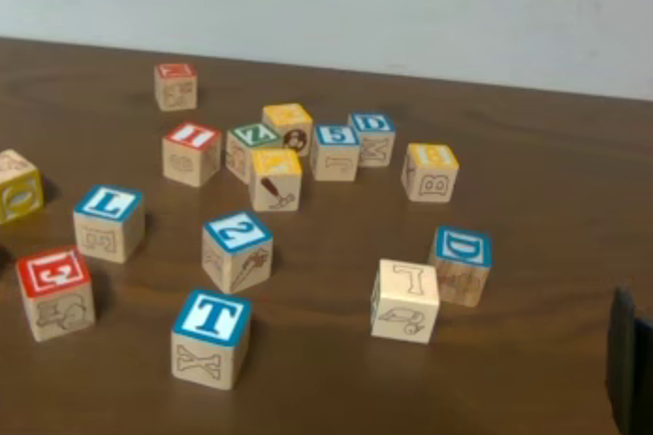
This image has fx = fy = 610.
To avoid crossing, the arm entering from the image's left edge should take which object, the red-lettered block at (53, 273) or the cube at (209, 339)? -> The red-lettered block
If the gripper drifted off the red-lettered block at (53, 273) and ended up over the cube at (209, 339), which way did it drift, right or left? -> Right
